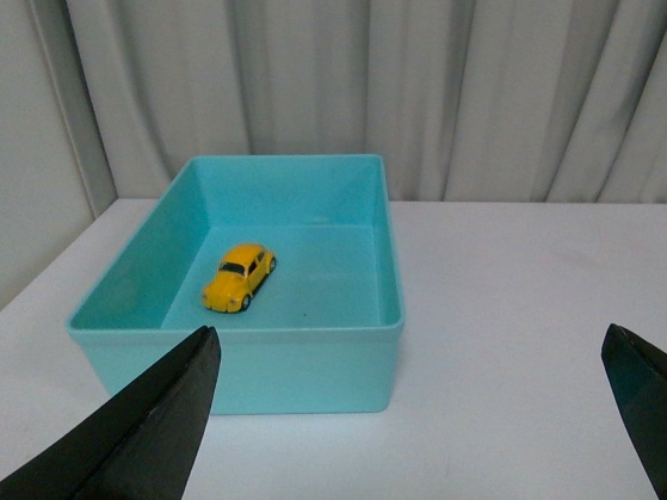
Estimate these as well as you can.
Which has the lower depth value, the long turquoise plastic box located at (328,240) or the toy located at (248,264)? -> Of the long turquoise plastic box located at (328,240) and the toy located at (248,264), the camera is closer to the toy.
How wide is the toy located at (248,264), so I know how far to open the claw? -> For the toy located at (248,264), the width is 4.5 centimetres.
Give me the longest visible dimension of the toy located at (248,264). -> A ruler laid along the toy located at (248,264) would read about 8.2 centimetres.
